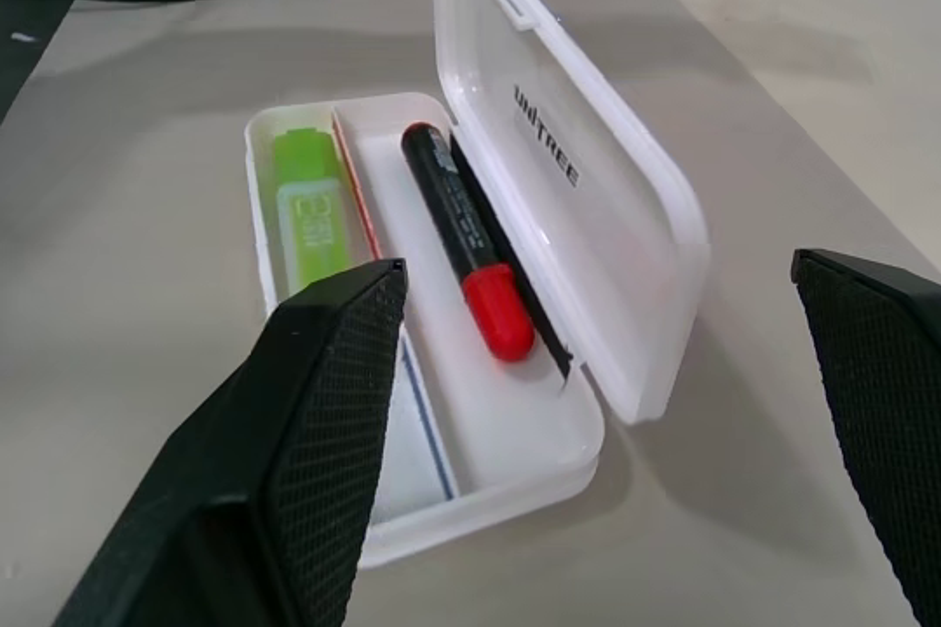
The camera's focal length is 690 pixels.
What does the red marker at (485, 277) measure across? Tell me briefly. Just about 16 millimeters.
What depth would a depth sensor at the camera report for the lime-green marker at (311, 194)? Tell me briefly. It's roughly 261 millimeters from the lens.
